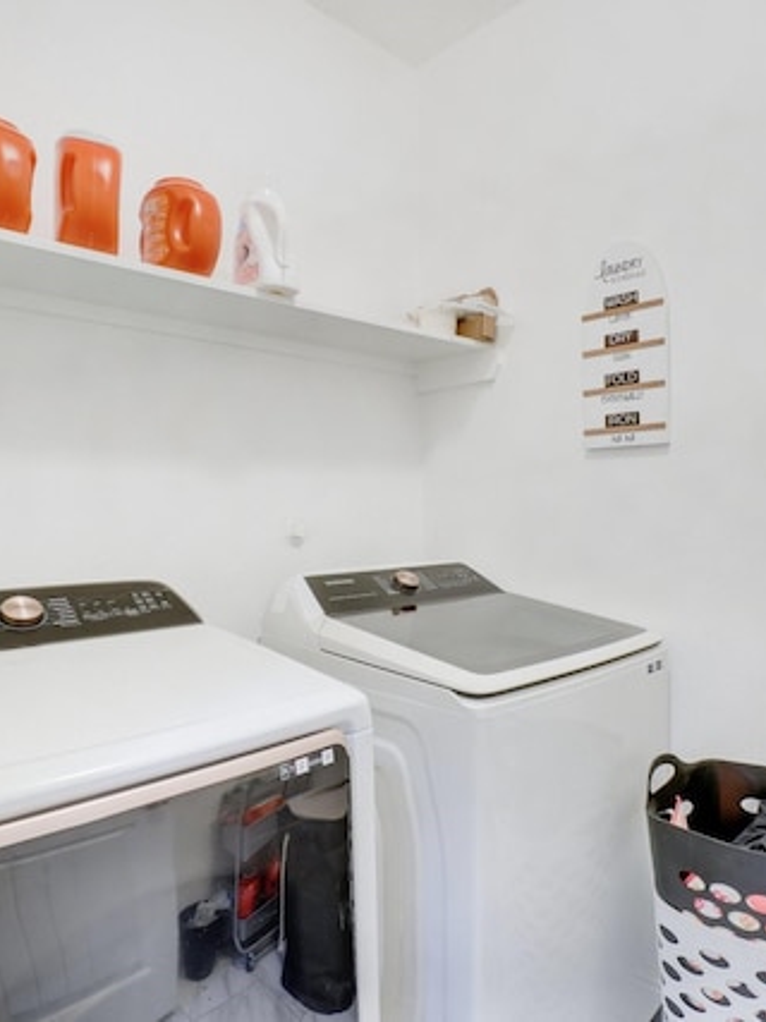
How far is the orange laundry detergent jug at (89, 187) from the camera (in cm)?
123.6
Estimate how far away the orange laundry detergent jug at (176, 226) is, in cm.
136.4
